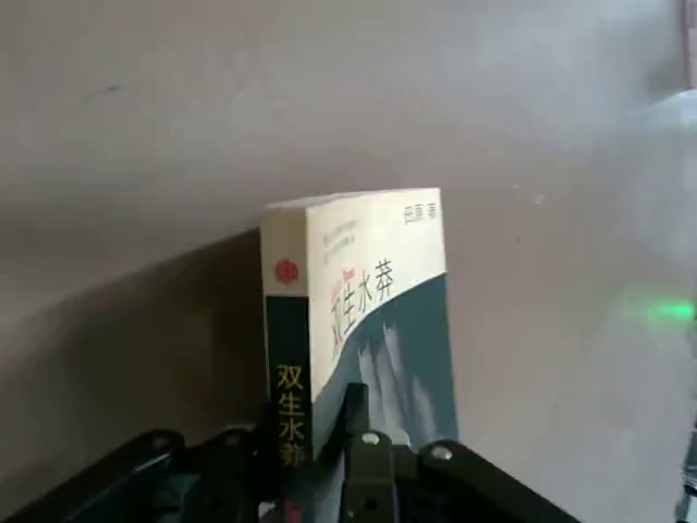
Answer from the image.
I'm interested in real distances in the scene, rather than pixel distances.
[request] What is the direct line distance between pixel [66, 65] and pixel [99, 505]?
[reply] about 12.9 centimetres
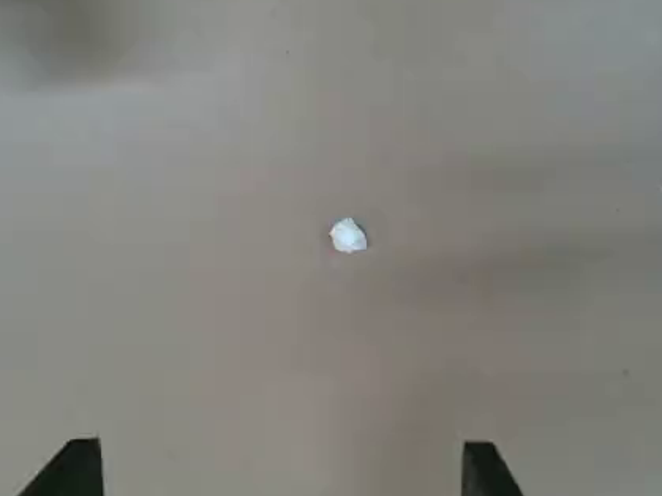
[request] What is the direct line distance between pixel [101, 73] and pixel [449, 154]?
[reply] about 33.6 centimetres
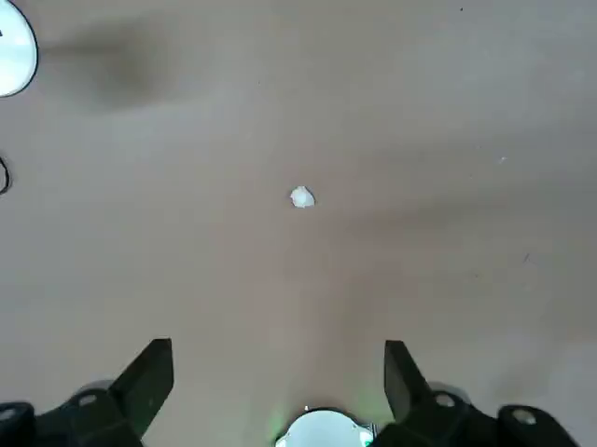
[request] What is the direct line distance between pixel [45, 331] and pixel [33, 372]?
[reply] about 9.7 centimetres
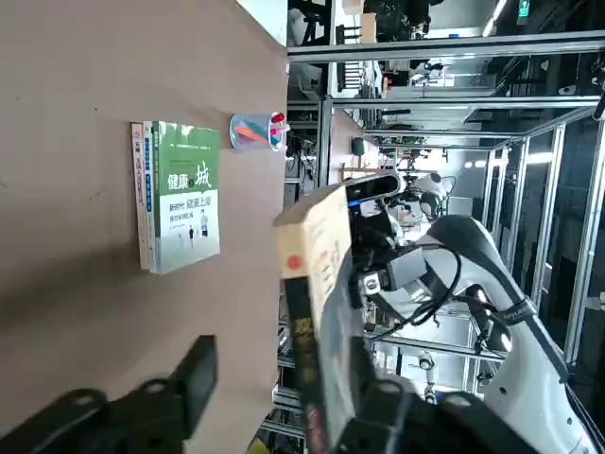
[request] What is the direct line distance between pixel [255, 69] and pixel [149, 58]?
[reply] about 41.3 centimetres
